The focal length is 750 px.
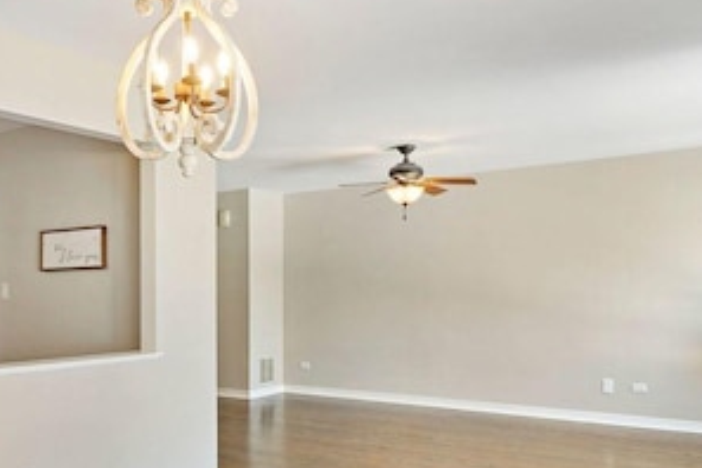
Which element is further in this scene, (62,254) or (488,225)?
(488,225)

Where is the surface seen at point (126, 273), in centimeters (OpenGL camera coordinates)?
(-141, -24, -457)

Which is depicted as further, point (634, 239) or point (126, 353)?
point (634, 239)

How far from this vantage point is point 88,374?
375cm

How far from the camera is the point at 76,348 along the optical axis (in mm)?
4793

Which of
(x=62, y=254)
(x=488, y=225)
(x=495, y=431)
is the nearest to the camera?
(x=62, y=254)

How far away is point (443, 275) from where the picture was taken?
846cm

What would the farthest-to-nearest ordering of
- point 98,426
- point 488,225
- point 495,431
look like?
point 488,225 → point 495,431 → point 98,426

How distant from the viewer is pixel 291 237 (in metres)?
9.38

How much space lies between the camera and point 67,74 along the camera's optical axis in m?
3.77

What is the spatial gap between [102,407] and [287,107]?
7.83ft

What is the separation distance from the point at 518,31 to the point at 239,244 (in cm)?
556

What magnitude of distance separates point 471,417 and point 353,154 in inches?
113

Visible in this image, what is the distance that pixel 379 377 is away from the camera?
869 centimetres

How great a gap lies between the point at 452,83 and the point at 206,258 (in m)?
1.79

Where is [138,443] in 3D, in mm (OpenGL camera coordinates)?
(-1194, -1178, -4021)

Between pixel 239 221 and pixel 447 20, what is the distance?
18.4 ft

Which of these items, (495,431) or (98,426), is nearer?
(98,426)

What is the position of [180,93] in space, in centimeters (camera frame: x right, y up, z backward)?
(-51, 42, -223)

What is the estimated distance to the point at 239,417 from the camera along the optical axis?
7.37 meters

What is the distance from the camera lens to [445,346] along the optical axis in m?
8.36

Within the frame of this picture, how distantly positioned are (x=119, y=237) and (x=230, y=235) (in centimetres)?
440

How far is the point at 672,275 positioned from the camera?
24.3 feet
